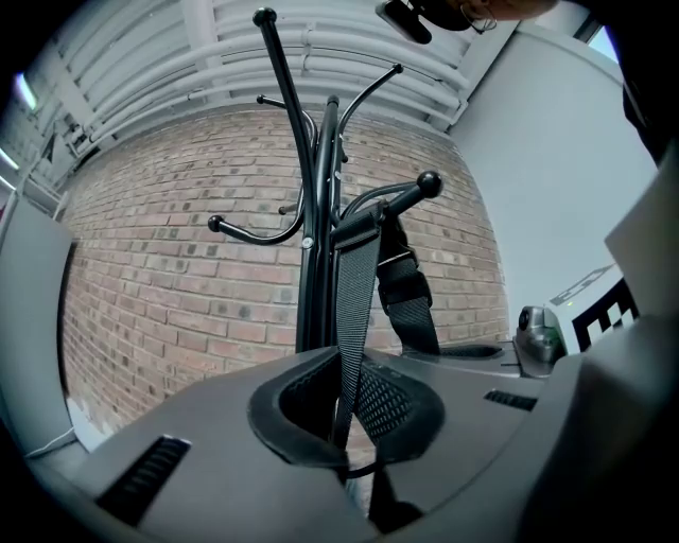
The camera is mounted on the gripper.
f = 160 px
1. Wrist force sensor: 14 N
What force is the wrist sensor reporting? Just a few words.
14 N
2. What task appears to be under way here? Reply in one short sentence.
A strap seems to be getting hung on or taken off a coat rack.
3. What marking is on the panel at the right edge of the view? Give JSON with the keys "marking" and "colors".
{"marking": "blocky square pattern", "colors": ["black", "white"]}
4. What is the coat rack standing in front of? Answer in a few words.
a brick wall
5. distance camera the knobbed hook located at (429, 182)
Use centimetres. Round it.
10 centimetres
